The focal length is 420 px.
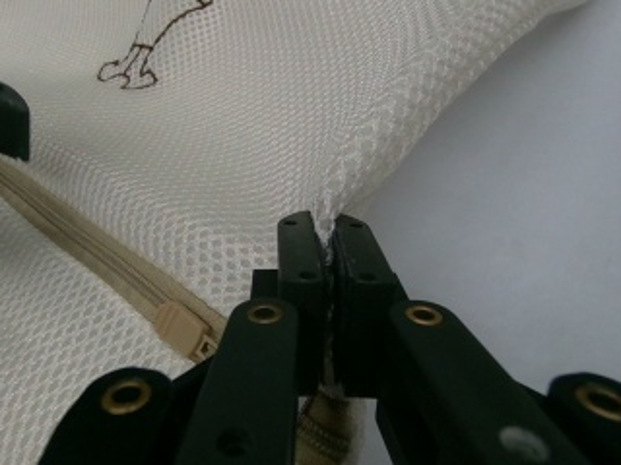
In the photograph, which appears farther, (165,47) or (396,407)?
(165,47)

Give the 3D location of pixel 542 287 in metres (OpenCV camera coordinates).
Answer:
(0.075, 0.018, 0.142)

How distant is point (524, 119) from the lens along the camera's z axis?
0.600 feet

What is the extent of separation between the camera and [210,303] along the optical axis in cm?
11.1

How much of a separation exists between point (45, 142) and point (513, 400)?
20.0 centimetres

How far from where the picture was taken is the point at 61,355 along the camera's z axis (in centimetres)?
11.2

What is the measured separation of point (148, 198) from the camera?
5.83 inches

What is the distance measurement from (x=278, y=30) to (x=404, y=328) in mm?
184

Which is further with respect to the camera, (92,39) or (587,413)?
(92,39)

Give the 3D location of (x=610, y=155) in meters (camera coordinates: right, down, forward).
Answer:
(0.115, -0.030, 0.169)

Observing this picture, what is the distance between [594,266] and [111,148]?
7.48 inches

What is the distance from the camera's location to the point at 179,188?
6.26 inches

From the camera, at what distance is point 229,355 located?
0.061m

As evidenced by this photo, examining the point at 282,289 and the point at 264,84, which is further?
the point at 264,84

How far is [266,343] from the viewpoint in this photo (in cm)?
6.4

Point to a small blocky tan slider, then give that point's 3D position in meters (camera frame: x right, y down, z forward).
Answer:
(189, 328), at (-0.031, 0.025, 0.106)

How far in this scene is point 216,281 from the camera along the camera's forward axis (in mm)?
115

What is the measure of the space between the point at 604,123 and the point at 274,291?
0.166m
